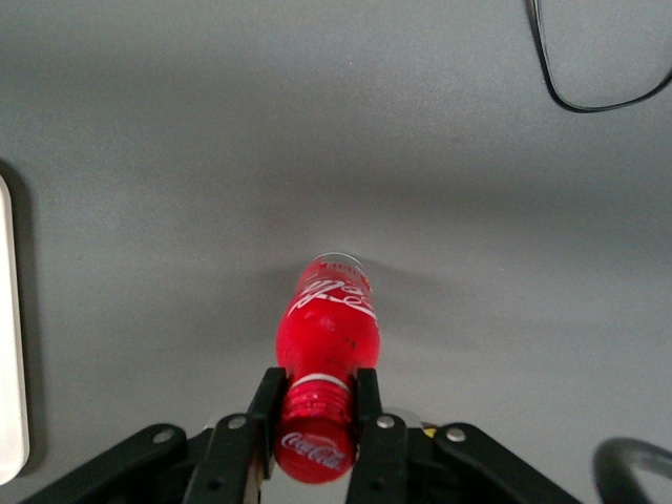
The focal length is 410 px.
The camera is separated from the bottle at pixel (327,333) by 16.1 cm.
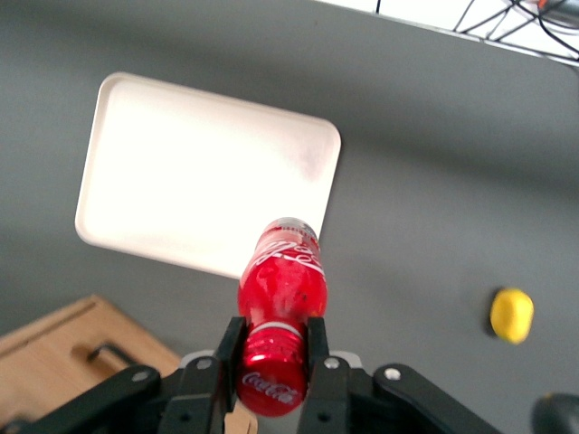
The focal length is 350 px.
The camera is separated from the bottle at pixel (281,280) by 16.2 cm.
